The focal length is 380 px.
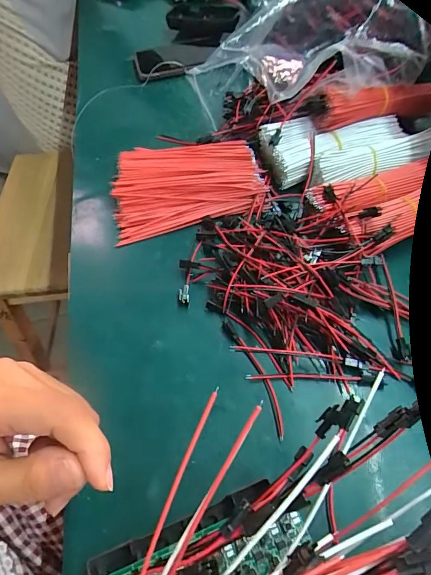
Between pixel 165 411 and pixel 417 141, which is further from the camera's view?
pixel 417 141

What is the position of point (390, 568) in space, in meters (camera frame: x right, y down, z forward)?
(0.077, 0.123, 0.162)

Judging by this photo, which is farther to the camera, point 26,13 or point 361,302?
point 26,13

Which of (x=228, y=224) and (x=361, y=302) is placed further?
(x=228, y=224)

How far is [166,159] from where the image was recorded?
1.354ft

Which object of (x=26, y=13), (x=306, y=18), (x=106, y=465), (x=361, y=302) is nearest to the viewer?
(x=106, y=465)

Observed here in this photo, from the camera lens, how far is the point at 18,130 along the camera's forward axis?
124.9cm

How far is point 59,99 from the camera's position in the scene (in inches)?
31.26

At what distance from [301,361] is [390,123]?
27.7 cm

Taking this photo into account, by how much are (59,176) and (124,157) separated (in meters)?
0.386

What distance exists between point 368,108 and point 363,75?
0.036 meters

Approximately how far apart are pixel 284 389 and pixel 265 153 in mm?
250

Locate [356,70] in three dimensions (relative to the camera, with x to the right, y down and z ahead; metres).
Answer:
(0.130, -0.200, 0.361)

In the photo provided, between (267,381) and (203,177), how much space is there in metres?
0.216

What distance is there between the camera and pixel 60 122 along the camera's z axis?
828mm

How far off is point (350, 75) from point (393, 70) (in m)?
0.047

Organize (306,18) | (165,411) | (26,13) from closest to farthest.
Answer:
(165,411) < (306,18) < (26,13)

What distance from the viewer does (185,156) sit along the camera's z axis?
0.414 metres

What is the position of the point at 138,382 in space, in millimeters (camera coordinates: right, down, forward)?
(-60, 74, 296)

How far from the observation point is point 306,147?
0.390 m

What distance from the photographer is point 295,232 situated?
341 millimetres

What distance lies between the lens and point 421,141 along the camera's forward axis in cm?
38.1

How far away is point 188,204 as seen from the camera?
38.6cm
